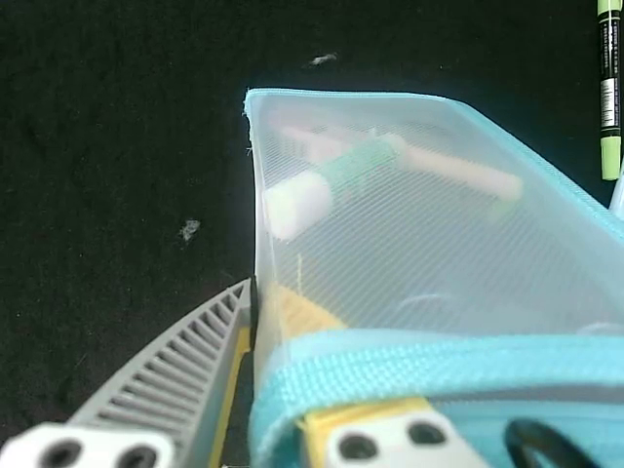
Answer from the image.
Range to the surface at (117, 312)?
Around 27.5 cm
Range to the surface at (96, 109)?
Around 28.6 cm
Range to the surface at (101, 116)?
Around 28.5 cm
